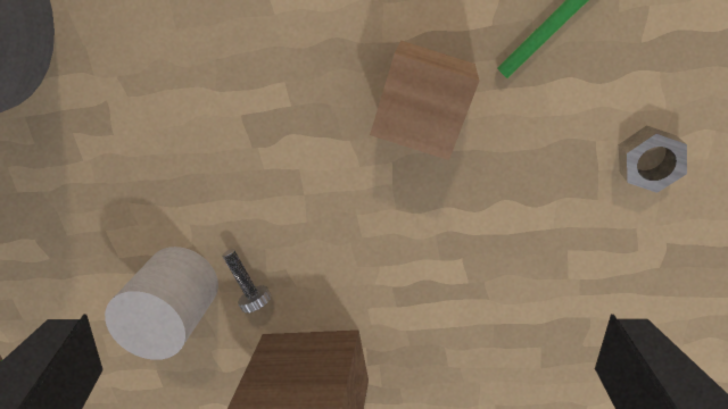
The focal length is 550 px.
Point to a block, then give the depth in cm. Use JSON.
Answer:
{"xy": [305, 373], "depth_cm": 22.9}

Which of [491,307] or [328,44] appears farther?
[491,307]

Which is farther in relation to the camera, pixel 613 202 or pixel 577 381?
pixel 577 381

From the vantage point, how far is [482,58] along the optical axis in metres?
0.193

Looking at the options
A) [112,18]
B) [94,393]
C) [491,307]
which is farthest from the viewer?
[94,393]

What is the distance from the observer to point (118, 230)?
245mm

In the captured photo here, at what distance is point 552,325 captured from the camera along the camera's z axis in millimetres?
236

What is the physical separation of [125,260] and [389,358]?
0.426 ft

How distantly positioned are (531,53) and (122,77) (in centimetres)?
15.4

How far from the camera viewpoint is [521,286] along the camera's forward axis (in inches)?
9.05

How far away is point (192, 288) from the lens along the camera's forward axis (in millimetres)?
229

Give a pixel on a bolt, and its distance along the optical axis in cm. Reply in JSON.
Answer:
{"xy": [251, 291], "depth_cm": 23.8}

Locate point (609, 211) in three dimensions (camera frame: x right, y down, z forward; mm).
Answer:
(94, 3, 211)

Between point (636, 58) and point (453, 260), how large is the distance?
0.101 meters

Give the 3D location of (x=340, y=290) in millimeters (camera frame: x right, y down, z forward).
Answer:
(-10, 38, 243)

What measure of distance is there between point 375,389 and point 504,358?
0.208ft

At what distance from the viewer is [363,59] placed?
19.9 centimetres

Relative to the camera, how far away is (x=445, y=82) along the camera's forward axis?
0.171 metres

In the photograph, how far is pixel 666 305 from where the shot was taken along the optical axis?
224mm

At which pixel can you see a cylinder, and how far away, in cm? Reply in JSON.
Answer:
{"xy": [162, 303], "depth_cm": 21.4}

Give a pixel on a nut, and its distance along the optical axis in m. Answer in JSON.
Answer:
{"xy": [660, 172], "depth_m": 0.197}
